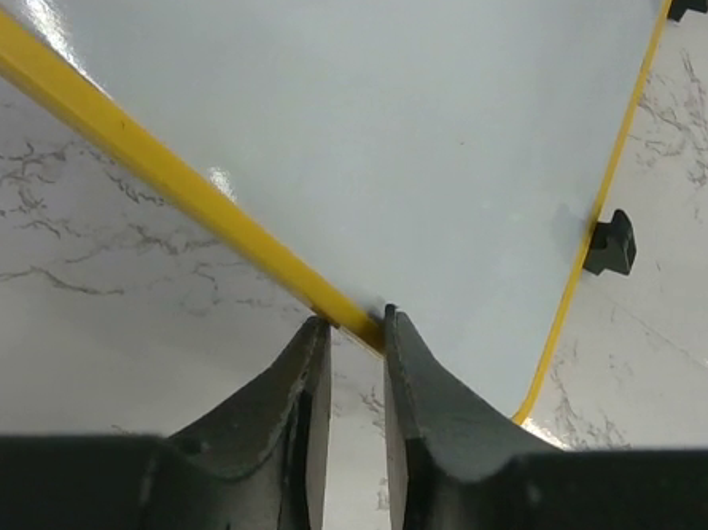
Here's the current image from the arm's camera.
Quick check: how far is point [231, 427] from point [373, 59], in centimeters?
About 9.0cm, straight-line.
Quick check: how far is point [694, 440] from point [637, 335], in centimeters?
About 5.3cm, straight-line.
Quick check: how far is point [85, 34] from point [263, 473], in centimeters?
About 6.7cm, straight-line.
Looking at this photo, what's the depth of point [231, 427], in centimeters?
8.6cm, roughly.
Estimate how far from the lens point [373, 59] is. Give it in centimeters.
It's about 14.0cm away.
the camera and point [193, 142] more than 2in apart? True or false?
True.
